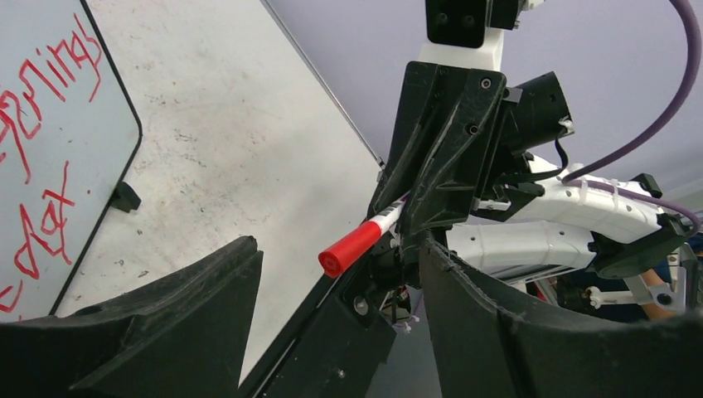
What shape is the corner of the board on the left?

Rounded

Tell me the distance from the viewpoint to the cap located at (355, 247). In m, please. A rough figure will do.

0.15 m

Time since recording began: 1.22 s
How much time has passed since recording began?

1.22 seconds have passed since recording began.

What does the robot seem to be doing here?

It seems to be handling a marker near a whiteboard that has writing on it.

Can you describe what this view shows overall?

Two dark gripper fingers frame the bottom of the view, and a white and black robot arm reaches in from the right with a red and white marker at its gripper. On the left is part of a whiteboard with red handwriting, lying on a scuffed pale surface. A purple cable runs along the arm, with a pale wall behind it.

